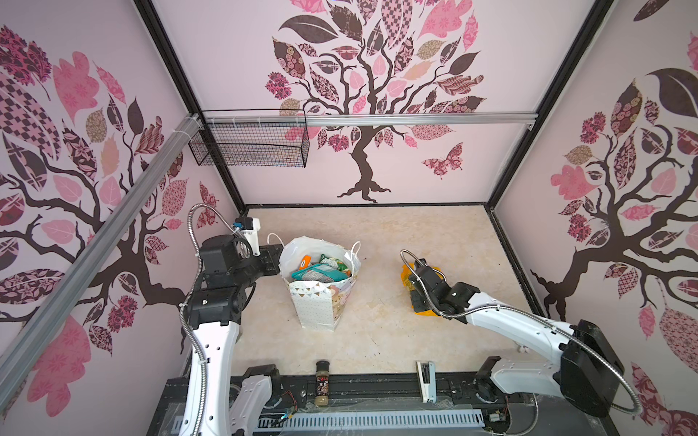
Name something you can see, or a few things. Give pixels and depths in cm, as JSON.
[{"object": "spice bottle black cap", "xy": [322, 378], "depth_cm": 74.9}, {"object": "black wire basket", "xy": [229, 144], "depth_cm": 122.8}]
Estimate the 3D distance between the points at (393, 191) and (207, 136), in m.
0.785
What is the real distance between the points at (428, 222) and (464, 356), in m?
0.553
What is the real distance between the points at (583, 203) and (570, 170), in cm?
11.6
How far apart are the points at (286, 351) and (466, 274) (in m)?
0.696
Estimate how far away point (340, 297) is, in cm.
74.9
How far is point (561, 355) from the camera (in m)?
0.434
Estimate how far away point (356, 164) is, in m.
1.119
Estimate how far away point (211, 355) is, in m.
0.417
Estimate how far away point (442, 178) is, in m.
1.198
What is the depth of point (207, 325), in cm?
43.8
